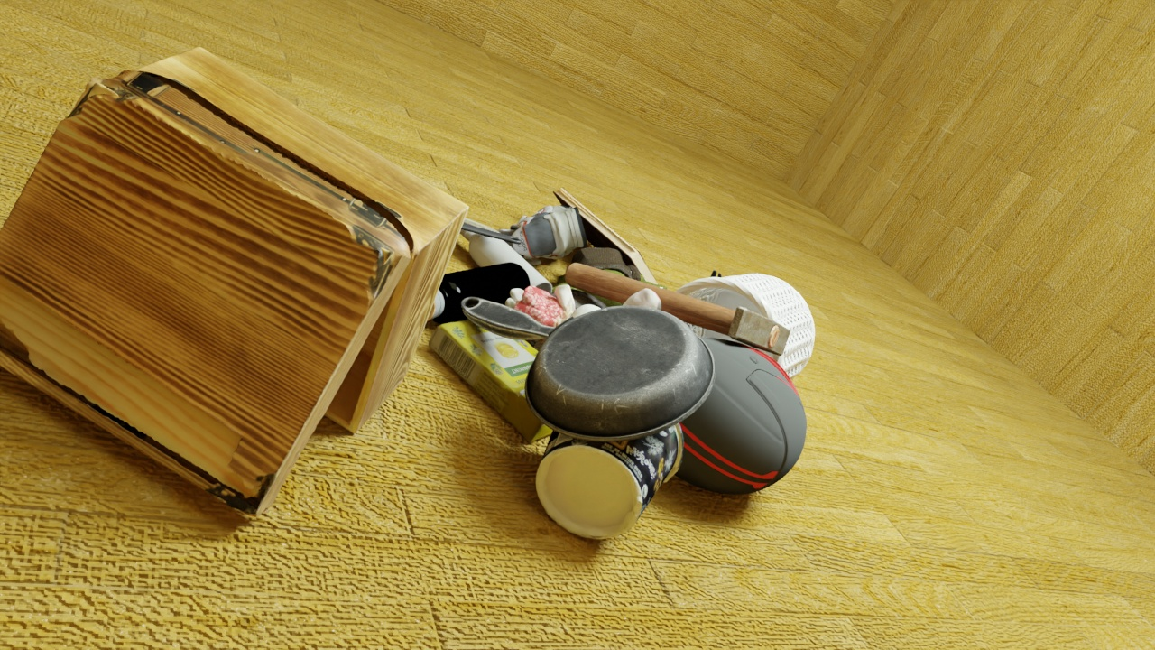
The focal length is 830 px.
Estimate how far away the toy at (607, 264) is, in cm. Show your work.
Opposite edges: (573, 253), (615, 304)
True size parallel to the image plane: about 10.3 cm
Apparent size = sqrt((615 - 573)^2 + (304 - 253)^2) = 66 px
Distance = focal length * true size / apparent size = 830 * 10.3 / 66 = 129.5 cm
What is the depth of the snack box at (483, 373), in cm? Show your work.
Opposite edges: (439, 324), (551, 432)
True size parallel to the image plane: about 18.0 cm
Apparent size = sqrt((551 - 439)^2 + (432 - 324)^2) = 156 px
Distance = focal length * true size / apparent size = 830 * 18.0 / 156 = 95.8 cm
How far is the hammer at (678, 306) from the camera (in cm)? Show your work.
Opposite edges: (567, 269), (786, 340)
True size parallel to the image plane: about 29.7 cm
Apparent size = sqrt((786 - 567)^2 + (340 - 269)^2) = 230 px
Distance = focal length * true size / apparent size = 830 * 29.7 / 230 = 107.2 cm
